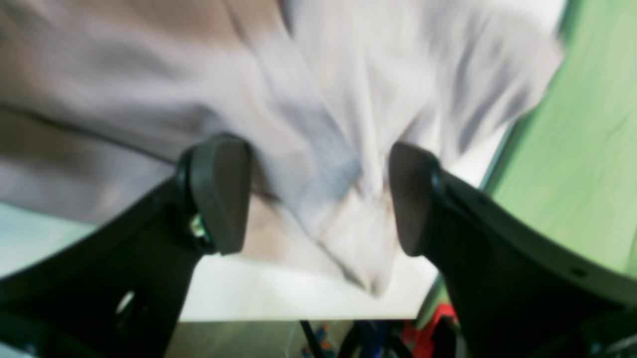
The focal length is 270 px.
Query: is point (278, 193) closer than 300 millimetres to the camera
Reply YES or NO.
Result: YES
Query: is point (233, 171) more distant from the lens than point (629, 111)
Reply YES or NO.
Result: NO
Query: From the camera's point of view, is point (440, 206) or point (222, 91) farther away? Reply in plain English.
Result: In terms of distance to the camera, between point (222, 91) and point (440, 206) the larger belongs to point (222, 91).
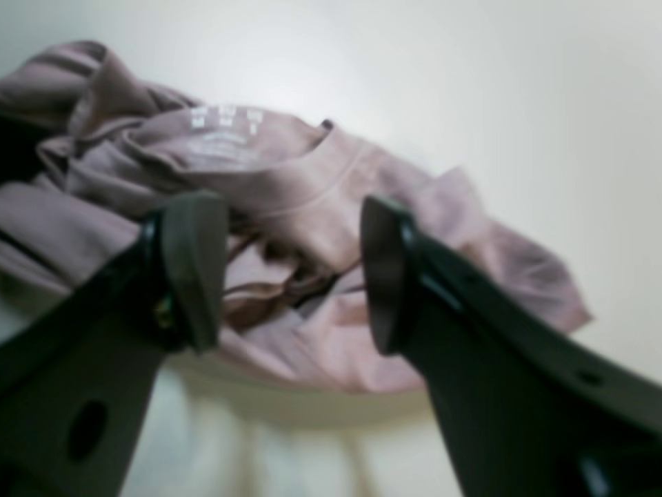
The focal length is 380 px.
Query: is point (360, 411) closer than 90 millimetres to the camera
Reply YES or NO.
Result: NO
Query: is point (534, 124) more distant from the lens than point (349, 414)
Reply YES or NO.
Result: YES
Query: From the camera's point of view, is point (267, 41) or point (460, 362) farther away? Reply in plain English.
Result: In terms of distance to the camera, between point (460, 362) and point (267, 41) the larger belongs to point (267, 41).
